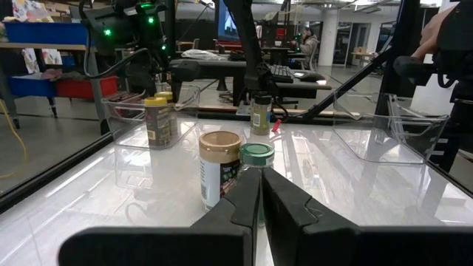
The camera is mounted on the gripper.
Could you work out how far sideways the hand has to go to line up with the green-lidded jar seen at (263, 157) (centimeters)? Count right as positive.
1.6
Does the tan-lidded jar seen at (219, 142) lie closer than 10 cm to the tips of the claw? True or false?
False
Still short of the green-lidded jar seen at (263, 157) after the jaws advance 30 cm straight ahead? True or false?
False
